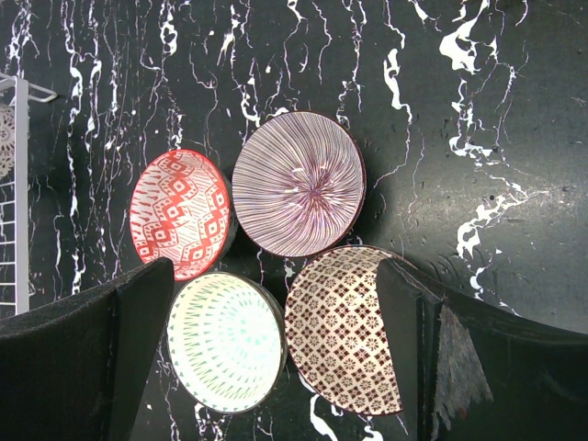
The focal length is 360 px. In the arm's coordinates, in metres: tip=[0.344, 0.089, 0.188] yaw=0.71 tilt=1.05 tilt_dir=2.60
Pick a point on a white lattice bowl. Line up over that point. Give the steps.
White lattice bowl: pixel (227, 346)
Spot straight below the gripper: (362, 260)
Offset right in the image ≈ -0.141 m
Offset up in the image ≈ -0.084 m
Image right, in the arm's axes = (cos(yaw), sin(yaw)) = (cos(0.71), sin(0.71)) = (0.758, 0.652)
Image up, in the arm's axes = (-sin(yaw), cos(yaw)) = (-0.652, 0.758)
Move = offset right × image right + offset up × image up = -0.141 × (0.758, 0.652) + (-0.084) × (-0.652, 0.758) = (-0.052, -0.156) m
Target = tip + move = (0.344, 0.089) + (-0.052, -0.156) = (0.292, -0.067) m
Length of the move = √((-0.052)² + (-0.156)²) = 0.164 m
Lined up already (within 0.02 m)? 0.164 ≥ 0.02, so no
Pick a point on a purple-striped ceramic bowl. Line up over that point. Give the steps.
Purple-striped ceramic bowl: pixel (299, 175)
Spot straight below the gripper: (362, 260)
Offset right in the image ≈ -0.063 m
Offset up in the image ≈ 0.074 m
Image right, in the arm's axes = (cos(yaw), sin(yaw)) = (cos(0.71), sin(0.71)) = (0.758, 0.652)
Image up, in the arm's axes = (-sin(yaw), cos(yaw)) = (-0.652, 0.758)
Move = offset right × image right + offset up × image up = -0.063 × (0.758, 0.652) + 0.074 × (-0.652, 0.758) = (-0.096, 0.015) m
Target = tip + move = (0.344, 0.089) + (-0.096, 0.015) = (0.248, 0.104) m
Length of the move = √((-0.096)² + 0.015²) = 0.097 m
Lined up already (within 0.02 m)? 0.097 ≥ 0.02, so no
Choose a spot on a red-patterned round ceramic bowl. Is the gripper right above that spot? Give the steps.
Red-patterned round ceramic bowl: pixel (182, 216)
Spot straight below the gripper: (362, 260)
Offset right in the image ≈ -0.198 m
Offset up in the image ≈ 0.043 m
Image right, in the arm's axes = (cos(yaw), sin(yaw)) = (cos(0.71), sin(0.71)) = (0.758, 0.652)
Image up, in the arm's axes = (-sin(yaw), cos(yaw)) = (-0.652, 0.758)
Move = offset right × image right + offset up × image up = -0.198 × (0.758, 0.652) + 0.043 × (-0.652, 0.758) = (-0.178, -0.097) m
Target = tip + move = (0.344, 0.089) + (-0.178, -0.097) = (0.166, -0.008) m
Length of the move = √((-0.178)² + (-0.097)²) = 0.203 m
Lined up (within 0.02 m)? 0.203 ≥ 0.02, so no
